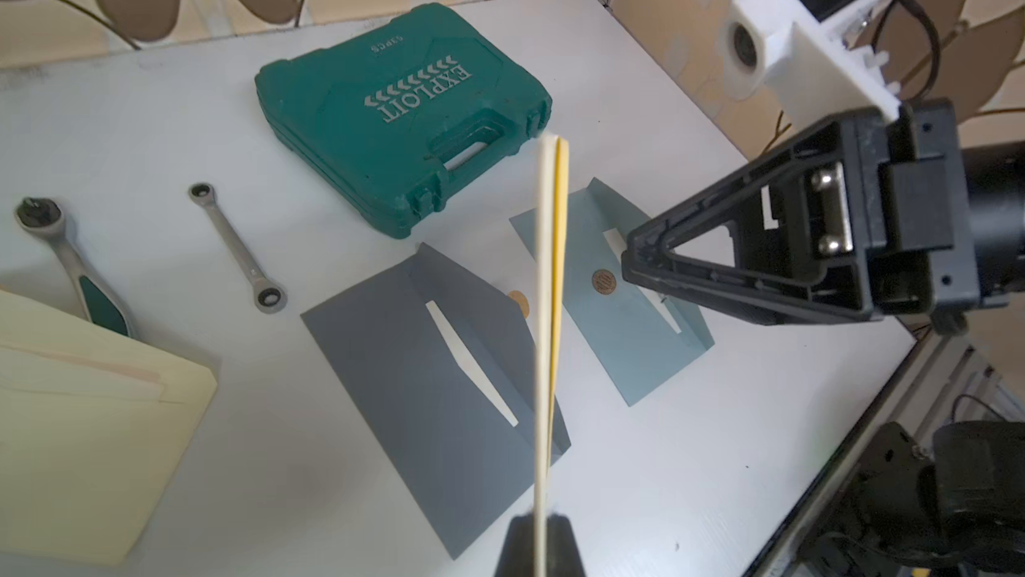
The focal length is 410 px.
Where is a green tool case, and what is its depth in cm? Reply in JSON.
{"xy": [384, 105], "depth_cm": 39.3}
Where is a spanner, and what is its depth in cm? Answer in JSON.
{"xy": [269, 294], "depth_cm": 34.2}
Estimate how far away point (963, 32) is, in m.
0.438
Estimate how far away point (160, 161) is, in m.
0.370
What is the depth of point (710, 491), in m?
0.361
